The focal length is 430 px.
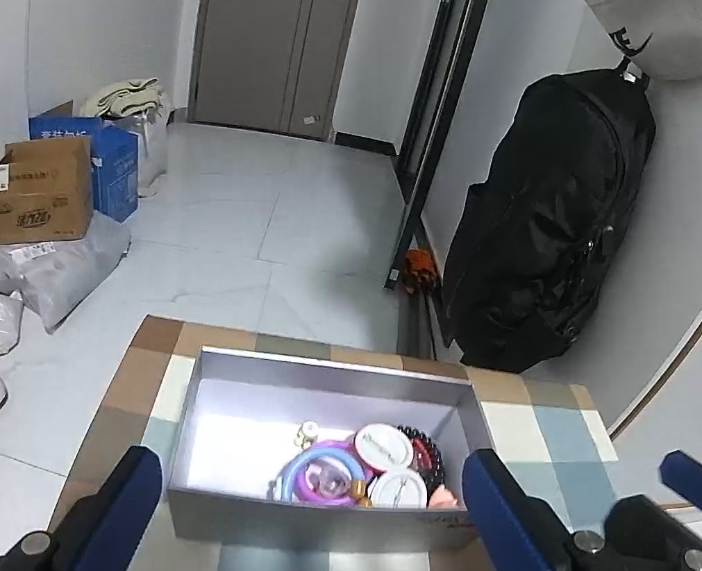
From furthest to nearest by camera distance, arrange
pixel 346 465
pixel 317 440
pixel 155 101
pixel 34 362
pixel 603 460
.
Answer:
pixel 155 101
pixel 34 362
pixel 603 460
pixel 317 440
pixel 346 465

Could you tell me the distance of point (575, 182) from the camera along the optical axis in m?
0.442

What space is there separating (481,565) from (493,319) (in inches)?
15.36

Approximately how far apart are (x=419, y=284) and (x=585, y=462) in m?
0.915

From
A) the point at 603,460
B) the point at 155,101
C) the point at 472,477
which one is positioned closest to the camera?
the point at 472,477

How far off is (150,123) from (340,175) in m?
0.955

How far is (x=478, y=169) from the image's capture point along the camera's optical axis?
1117 millimetres

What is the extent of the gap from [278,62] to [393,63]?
2.064 ft

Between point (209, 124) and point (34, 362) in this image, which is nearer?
point (34, 362)

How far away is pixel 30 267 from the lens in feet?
2.572

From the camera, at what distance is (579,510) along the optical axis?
27.3cm

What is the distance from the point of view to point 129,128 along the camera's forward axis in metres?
1.193

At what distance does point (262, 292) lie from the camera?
111.3cm

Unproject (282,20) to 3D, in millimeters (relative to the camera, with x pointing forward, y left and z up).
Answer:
(2018, 329, 1478)

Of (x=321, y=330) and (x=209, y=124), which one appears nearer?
(x=321, y=330)

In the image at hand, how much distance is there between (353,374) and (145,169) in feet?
4.538

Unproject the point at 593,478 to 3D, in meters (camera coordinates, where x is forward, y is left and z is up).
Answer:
(0.303, -0.217, -0.158)

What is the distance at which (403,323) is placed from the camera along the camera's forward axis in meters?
1.120

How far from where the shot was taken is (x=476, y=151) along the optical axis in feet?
3.760

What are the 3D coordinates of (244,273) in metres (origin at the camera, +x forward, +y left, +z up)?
(1.167, 0.295, 0.037)

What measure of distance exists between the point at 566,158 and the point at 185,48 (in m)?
2.295

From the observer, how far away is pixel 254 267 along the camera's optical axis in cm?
120.1
